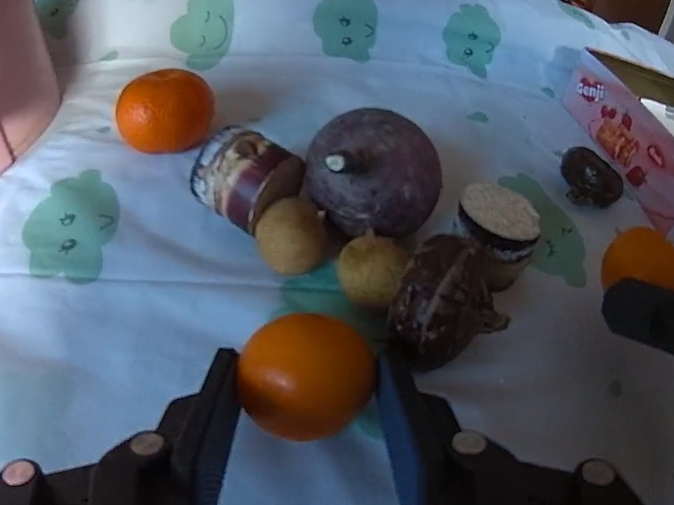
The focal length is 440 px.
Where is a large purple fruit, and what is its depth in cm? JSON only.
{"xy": [374, 176], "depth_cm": 14.1}
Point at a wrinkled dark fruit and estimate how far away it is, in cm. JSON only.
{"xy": [593, 183], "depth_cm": 18.7}
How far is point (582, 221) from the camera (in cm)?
19.2
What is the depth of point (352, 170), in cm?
13.4
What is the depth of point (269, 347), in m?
0.11
